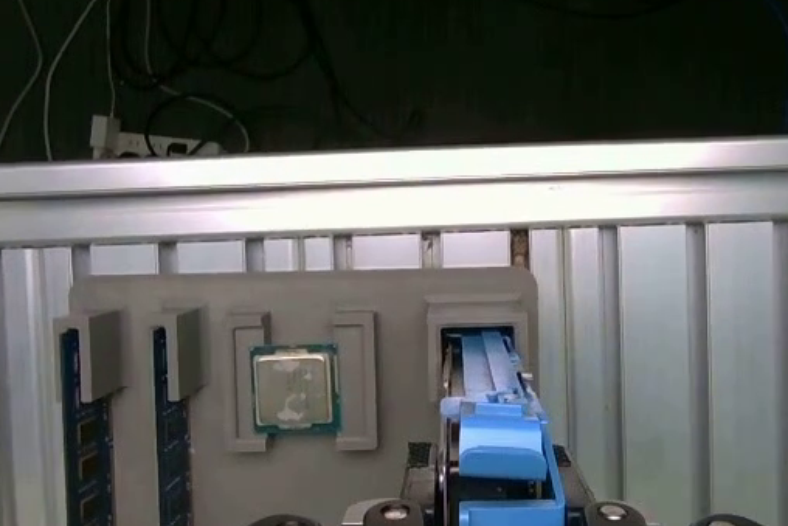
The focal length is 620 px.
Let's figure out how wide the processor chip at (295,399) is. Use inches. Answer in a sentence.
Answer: The processor chip at (295,399) is approximately 1.4 inches in width.
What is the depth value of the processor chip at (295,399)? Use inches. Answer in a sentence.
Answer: The range from the camera to the processor chip at (295,399) is 10.2 inches.
